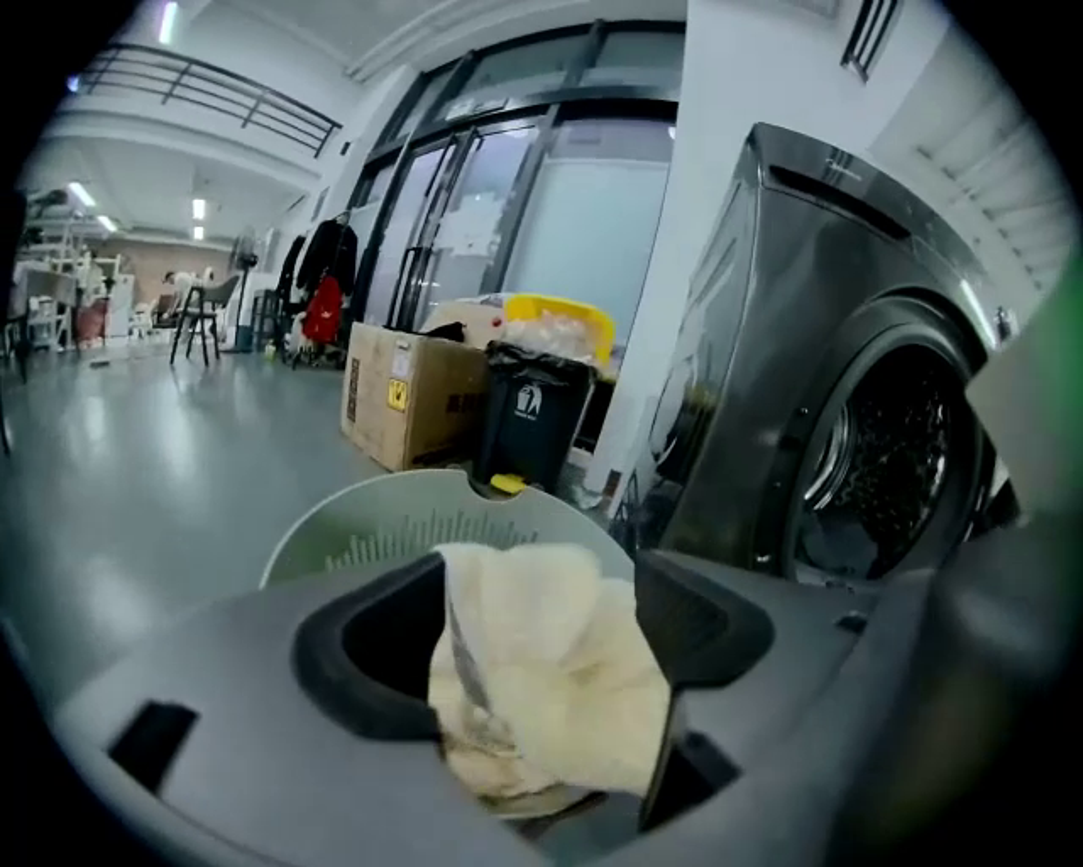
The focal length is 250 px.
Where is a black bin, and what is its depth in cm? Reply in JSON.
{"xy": [538, 393], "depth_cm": 80.4}
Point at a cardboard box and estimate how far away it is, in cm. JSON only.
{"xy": [415, 393], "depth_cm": 71.6}
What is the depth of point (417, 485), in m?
0.313
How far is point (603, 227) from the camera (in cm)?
127.8
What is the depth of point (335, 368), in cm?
204.0
